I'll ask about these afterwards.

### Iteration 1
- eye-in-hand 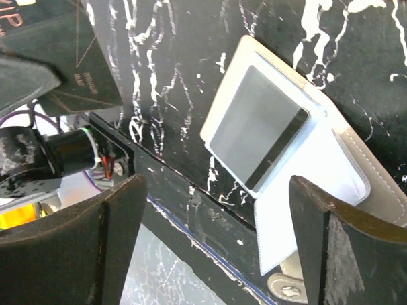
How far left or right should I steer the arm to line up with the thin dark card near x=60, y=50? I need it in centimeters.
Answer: left: 9.0 cm

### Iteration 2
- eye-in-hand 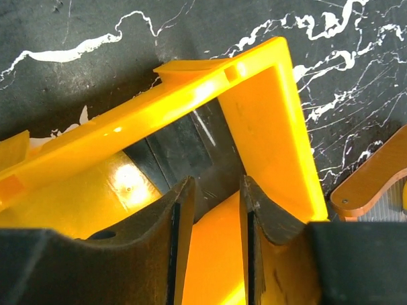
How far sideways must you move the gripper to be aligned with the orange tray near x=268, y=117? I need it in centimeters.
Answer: right: 2.9 cm
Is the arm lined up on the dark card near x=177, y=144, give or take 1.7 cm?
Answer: no

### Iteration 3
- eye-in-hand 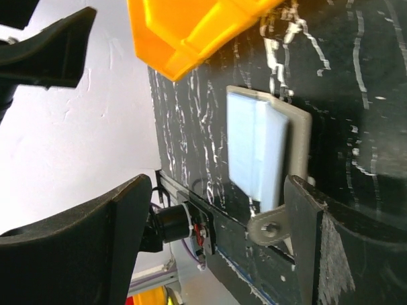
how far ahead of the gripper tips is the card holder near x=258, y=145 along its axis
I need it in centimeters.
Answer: 8.4 cm
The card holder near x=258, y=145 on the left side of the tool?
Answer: no

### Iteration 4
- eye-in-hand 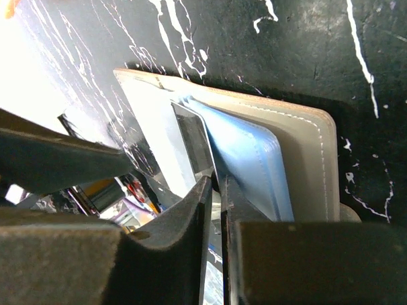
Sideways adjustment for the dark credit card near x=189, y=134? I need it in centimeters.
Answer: left: 1.4 cm
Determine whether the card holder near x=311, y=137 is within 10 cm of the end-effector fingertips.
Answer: yes
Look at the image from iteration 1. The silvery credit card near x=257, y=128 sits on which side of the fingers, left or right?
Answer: right
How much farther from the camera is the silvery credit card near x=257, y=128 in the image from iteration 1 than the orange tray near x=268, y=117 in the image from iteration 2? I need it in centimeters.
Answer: 4.9 cm
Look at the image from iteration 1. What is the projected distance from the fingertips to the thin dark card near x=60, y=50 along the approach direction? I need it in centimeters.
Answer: 6.9 cm
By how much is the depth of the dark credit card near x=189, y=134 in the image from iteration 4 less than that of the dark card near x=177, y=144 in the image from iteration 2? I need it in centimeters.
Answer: 4.4 cm
